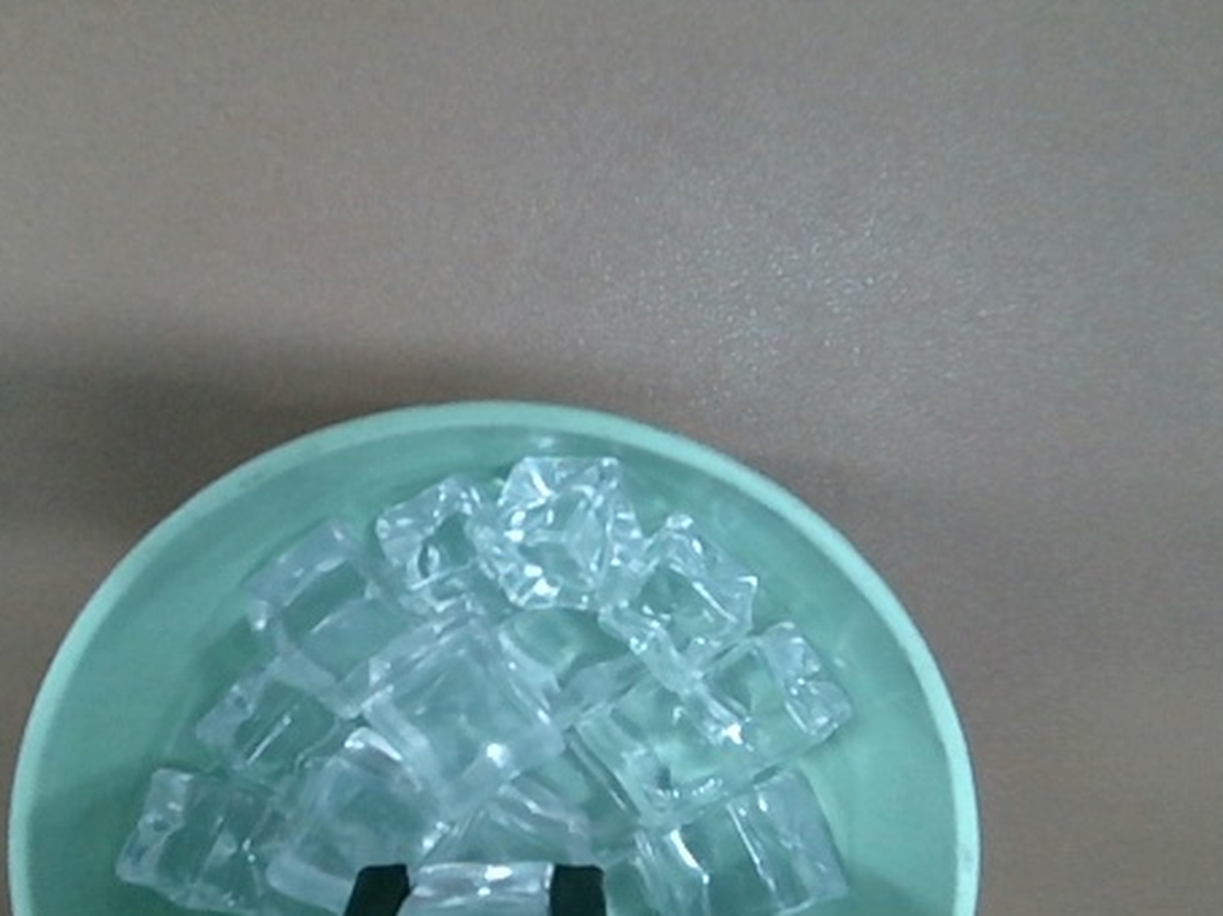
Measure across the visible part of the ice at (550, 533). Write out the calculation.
True span ≈ 2.5 cm
Edges: (472, 533), (639, 533)
Span in the image = 639 - 472 = 167 px
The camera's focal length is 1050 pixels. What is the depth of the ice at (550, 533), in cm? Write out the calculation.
Distance = focal length * true span / span in the image = 1050 * 2.5 / 167 = 15.7 cm
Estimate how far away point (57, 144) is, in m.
0.176
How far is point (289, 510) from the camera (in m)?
0.150
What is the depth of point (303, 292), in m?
0.180
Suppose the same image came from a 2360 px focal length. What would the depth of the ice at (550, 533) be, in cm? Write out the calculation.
Distance = focal length * true span / span in the image = 2360 * 2.5 / 167 = 35.3 cm
